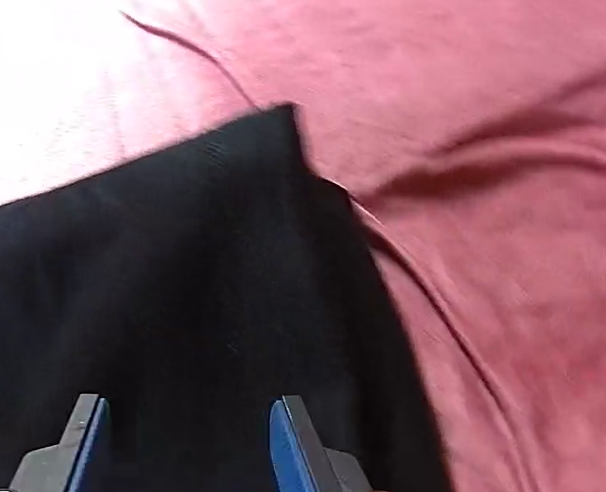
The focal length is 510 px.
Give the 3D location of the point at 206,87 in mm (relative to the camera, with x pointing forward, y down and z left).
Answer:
(330, -108, 62)

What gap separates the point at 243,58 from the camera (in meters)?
0.335

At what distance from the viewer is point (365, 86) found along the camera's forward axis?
287 millimetres

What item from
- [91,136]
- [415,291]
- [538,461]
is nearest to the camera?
[538,461]

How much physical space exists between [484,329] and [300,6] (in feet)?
0.866

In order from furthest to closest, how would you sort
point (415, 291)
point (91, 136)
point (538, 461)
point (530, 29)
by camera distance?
point (91, 136) > point (530, 29) > point (415, 291) > point (538, 461)

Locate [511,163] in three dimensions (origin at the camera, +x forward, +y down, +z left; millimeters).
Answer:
(242, -41, -107)

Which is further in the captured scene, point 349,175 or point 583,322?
point 349,175

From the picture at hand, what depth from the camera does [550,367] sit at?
192mm

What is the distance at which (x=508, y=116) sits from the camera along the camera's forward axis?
25.1cm

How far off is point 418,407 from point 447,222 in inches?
3.54

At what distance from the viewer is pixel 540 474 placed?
17.2 cm

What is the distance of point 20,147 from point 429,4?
0.344 m

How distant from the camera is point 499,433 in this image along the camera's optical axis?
0.186 m

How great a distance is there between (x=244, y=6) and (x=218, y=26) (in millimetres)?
29

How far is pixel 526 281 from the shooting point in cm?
21.2

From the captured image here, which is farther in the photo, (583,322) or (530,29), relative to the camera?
(530,29)

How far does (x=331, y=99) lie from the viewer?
0.289 meters

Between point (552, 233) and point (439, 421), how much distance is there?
100 millimetres

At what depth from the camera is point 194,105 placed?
1.065ft

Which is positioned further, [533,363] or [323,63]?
[323,63]

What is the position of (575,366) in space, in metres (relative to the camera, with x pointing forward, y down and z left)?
(0.188, 0.047, -0.117)

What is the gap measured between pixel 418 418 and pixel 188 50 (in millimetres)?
306
